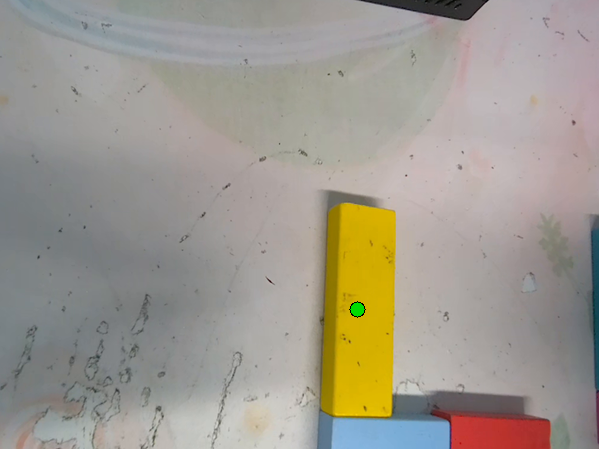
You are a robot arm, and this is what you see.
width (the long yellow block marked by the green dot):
3 centimeters.
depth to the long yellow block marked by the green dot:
18 centimeters.
